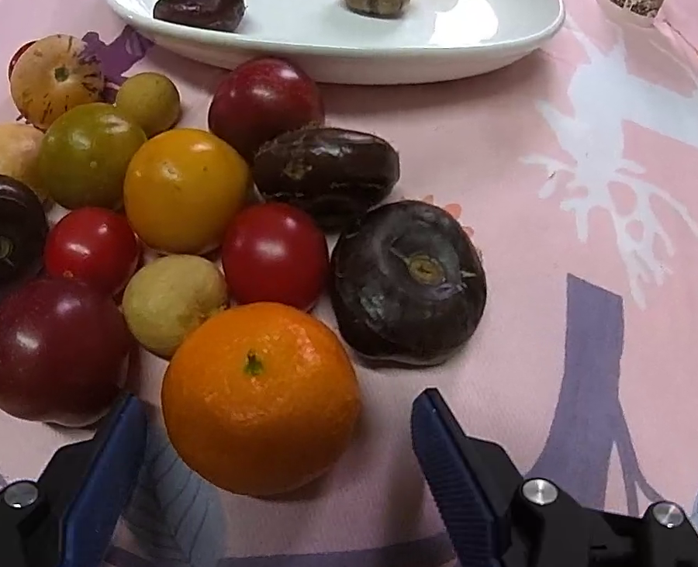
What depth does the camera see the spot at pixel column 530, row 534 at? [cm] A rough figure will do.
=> Roughly 7 cm from the viewpoint.
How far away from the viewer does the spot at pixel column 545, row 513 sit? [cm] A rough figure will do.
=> Roughly 7 cm.
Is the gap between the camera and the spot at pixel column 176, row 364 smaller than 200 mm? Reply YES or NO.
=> YES.
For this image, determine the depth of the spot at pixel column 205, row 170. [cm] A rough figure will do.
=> The depth is 12 cm.
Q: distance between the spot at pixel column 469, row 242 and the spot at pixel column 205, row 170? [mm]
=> Around 76 mm, point to point.
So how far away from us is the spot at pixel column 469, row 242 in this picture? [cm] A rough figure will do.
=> Close to 13 cm.
